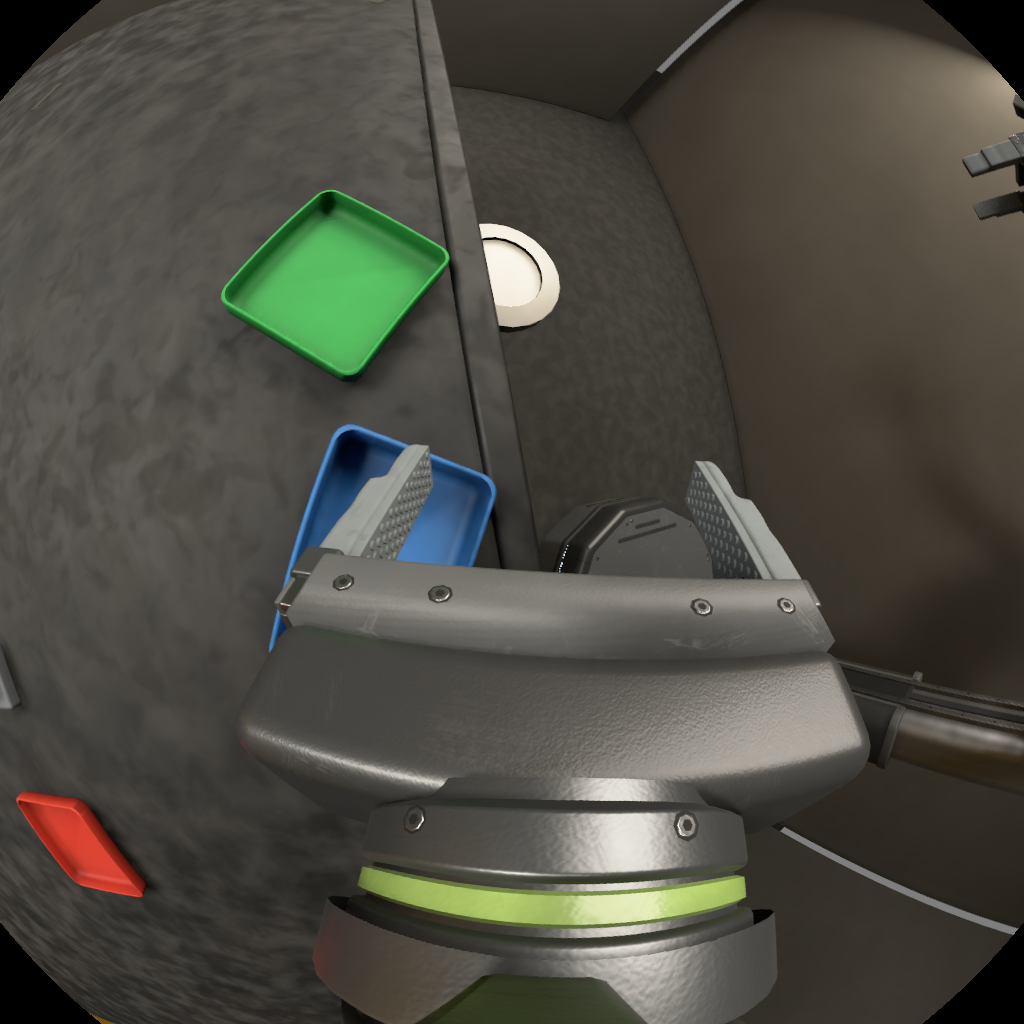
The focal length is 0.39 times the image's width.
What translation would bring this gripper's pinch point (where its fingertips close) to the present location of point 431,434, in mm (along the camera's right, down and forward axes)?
(-67, -28, 61)

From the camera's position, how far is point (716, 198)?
113.1 centimetres

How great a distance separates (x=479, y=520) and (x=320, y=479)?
85 millimetres

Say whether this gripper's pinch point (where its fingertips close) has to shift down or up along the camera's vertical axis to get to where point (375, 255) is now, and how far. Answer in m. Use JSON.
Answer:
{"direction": "up", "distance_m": 0.146}

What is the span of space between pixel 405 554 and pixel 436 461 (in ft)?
0.186

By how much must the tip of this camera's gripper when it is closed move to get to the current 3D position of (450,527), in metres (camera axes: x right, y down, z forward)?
(-0.056, 0.025, 0.063)

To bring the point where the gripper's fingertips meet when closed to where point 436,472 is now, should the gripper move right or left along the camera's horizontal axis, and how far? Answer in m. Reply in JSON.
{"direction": "left", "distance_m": 0.063}

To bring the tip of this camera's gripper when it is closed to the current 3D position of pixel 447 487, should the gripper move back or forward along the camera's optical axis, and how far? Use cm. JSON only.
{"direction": "forward", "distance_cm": 6.2}

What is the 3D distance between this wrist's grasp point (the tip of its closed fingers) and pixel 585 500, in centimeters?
102.4

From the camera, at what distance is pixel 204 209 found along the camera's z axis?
0.157 m

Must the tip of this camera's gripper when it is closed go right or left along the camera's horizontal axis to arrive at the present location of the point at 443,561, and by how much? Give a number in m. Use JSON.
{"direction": "left", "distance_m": 0.060}

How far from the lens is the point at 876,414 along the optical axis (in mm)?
858

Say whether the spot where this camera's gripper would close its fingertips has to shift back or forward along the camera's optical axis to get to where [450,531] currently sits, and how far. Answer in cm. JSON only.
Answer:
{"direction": "forward", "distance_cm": 6.3}

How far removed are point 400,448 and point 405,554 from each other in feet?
0.199

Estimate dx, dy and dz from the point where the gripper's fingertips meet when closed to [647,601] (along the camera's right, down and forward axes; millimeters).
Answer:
(5, 34, -91)

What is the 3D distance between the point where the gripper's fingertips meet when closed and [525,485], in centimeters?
7.9

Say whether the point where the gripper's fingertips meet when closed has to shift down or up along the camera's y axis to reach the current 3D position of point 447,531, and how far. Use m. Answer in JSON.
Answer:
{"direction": "down", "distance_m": 0.028}

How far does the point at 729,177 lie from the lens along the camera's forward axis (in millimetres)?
1026

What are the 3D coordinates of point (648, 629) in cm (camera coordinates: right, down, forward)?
(2.4, 2.1, 6.5)

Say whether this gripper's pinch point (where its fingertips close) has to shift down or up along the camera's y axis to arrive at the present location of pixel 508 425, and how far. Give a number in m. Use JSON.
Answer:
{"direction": "up", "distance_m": 0.036}
